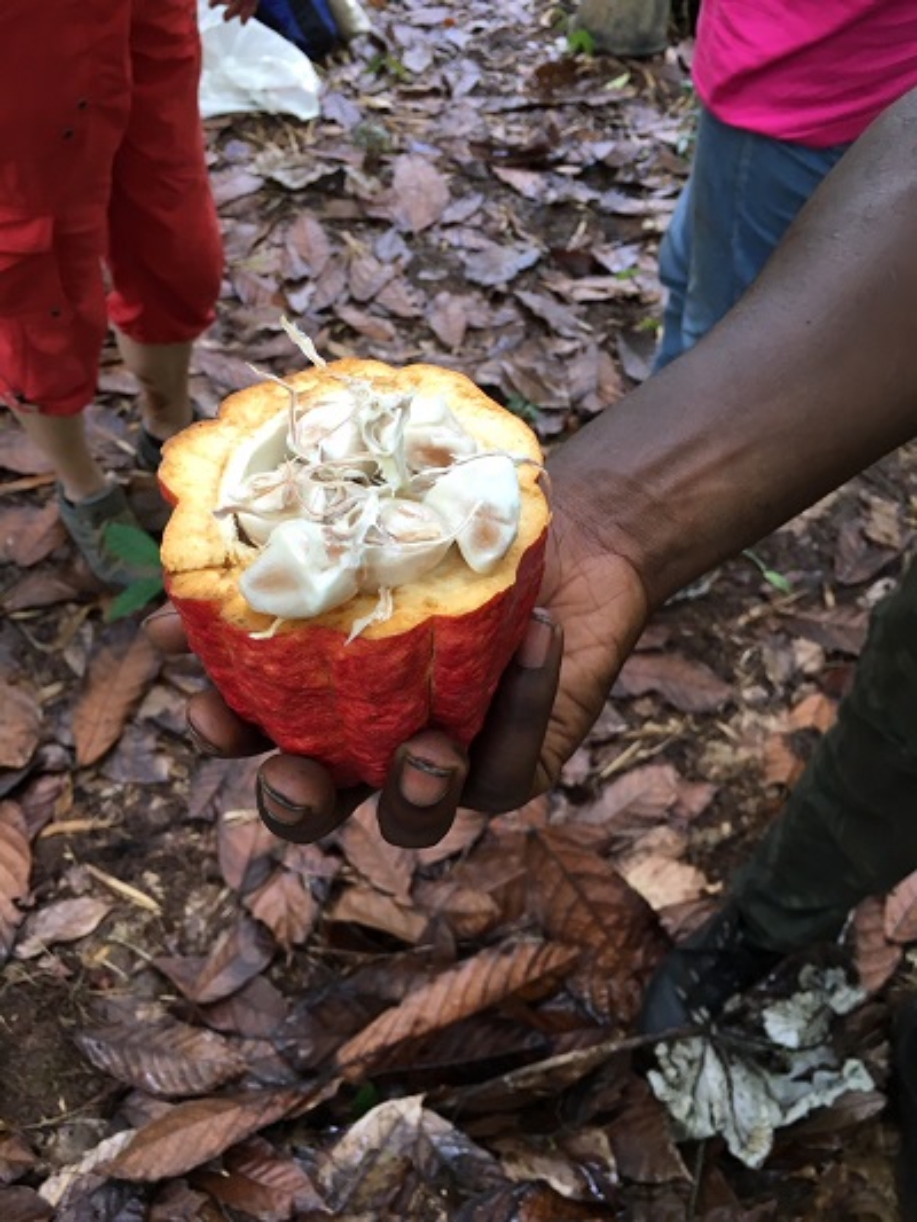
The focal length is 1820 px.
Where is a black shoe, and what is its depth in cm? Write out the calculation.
Location: (704, 975)
Edges: (640, 1028), (748, 936)
Span in the image = √((748 − 640)² + (1028 − 936)²) = 142 px
True span ≈ 10.0 cm
Distance from the camera = focal length × true span / span in the image = 1820 × 10.0 / 142 = 128.2 cm
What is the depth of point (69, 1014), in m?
1.279
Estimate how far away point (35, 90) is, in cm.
121.3
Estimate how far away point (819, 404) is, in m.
0.987
